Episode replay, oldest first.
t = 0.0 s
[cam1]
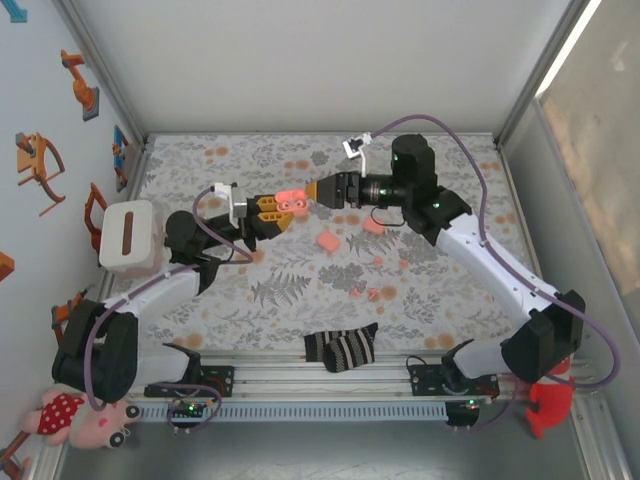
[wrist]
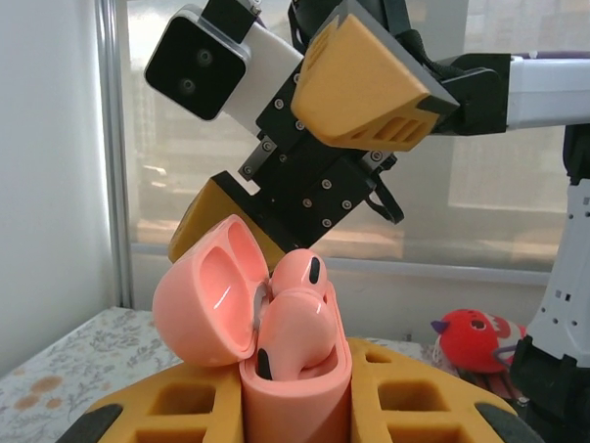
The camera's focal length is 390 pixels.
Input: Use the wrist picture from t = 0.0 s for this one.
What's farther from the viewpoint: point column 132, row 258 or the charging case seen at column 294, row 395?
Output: Point column 132, row 258
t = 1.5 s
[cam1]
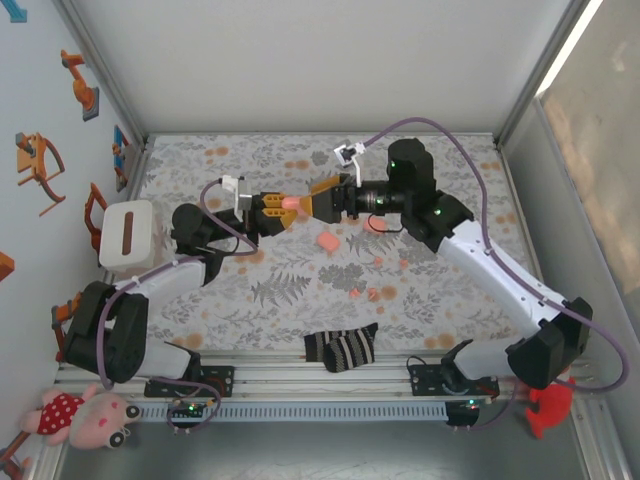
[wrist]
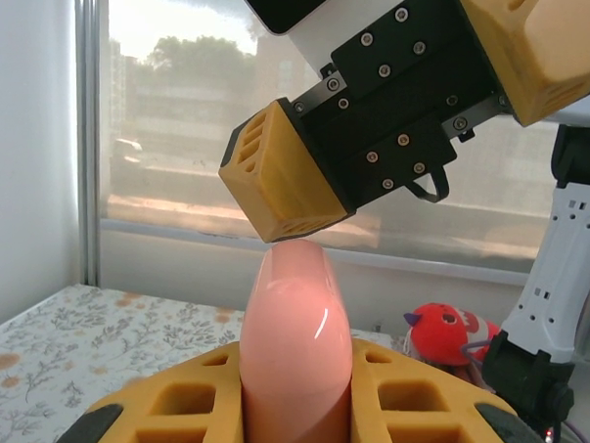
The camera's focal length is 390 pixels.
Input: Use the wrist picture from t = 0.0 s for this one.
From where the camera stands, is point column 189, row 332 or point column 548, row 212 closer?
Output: Point column 189, row 332
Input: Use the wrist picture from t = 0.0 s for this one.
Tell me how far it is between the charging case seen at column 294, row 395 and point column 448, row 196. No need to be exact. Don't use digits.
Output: Seven hundred eighty-eight millimetres
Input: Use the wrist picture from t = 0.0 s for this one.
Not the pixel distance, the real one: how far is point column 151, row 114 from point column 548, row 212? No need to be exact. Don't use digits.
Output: Eight hundred forty-three millimetres
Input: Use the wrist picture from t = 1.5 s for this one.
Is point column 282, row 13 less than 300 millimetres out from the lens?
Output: Yes
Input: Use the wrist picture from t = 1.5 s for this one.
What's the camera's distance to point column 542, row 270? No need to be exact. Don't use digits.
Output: Four hundred thirty-nine millimetres
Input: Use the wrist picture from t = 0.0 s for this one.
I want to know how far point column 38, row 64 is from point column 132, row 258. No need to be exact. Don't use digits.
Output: Four hundred thirty-two millimetres
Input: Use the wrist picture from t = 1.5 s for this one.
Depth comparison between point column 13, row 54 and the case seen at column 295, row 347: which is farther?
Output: Point column 13, row 54
